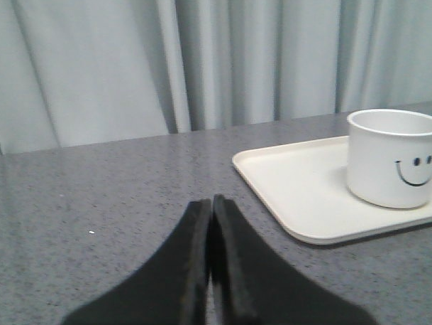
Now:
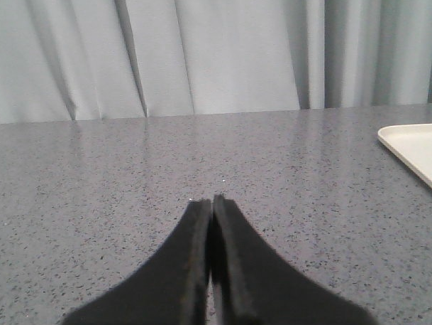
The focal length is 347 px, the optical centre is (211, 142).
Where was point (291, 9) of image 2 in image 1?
[151, 40]
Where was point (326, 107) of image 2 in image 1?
[192, 129]
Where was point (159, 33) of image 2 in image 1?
[7, 64]
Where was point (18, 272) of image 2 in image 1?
out of view
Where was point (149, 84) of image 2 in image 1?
[0, 119]
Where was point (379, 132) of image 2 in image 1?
[233, 159]
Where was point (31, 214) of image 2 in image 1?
out of view
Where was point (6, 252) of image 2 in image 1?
out of view
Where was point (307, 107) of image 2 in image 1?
[175, 131]
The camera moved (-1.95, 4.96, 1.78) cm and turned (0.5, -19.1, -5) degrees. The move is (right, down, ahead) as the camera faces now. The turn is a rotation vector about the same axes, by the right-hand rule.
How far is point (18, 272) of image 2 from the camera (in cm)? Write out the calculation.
Same point in image 1: out of view, so can't triangulate
Depth by eye ≈ 25.3 cm
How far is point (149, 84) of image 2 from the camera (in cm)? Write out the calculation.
Same point in image 1: (0, 119)
Lens distortion: small
Without the rotation = (0, 119) rotated by (-0.5, 19.1, 5) degrees = (138, 113)
Disparity in y = 113 - 84 = 29 px
Pixels from centre = 113 - 142 = -29 px
Depth = (focal length × move down - pixels from centre × move ahead) / disparity = (347 × 4.96 - (-29) × 1.78) / 29 = (1721.12 - (-51.62)) / 29 = 1772.74 / 29 = 61.1 cm
